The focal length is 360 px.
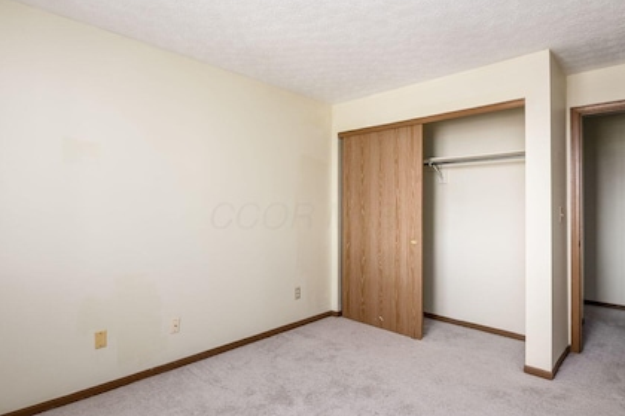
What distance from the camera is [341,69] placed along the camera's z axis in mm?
3110

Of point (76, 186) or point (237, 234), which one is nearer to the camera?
point (76, 186)

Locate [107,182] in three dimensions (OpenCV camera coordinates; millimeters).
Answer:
(-1400, -175, 2432)

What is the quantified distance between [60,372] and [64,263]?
682 millimetres

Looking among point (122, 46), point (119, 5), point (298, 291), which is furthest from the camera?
point (298, 291)

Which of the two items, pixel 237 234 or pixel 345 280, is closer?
pixel 237 234

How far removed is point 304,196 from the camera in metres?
3.86

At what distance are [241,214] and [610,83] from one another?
327 cm

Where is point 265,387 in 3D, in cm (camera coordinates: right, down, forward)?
(-33, 125, 249)

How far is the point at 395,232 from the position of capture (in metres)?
3.65

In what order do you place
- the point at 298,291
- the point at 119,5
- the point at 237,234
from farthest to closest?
1. the point at 298,291
2. the point at 237,234
3. the point at 119,5

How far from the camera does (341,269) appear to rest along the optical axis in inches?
165

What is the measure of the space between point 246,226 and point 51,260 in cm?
150

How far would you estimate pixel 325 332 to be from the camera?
3619 millimetres

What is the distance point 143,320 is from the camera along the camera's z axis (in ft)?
8.50

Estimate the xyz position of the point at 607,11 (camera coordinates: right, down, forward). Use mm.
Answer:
(1726, -1152, 2190)

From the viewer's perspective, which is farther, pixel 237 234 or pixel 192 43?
pixel 237 234

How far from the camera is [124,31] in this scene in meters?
2.44

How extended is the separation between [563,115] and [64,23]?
377cm

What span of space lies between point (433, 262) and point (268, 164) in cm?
214

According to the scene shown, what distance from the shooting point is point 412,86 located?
353cm

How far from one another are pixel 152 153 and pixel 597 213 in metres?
5.15

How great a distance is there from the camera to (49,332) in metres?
2.17
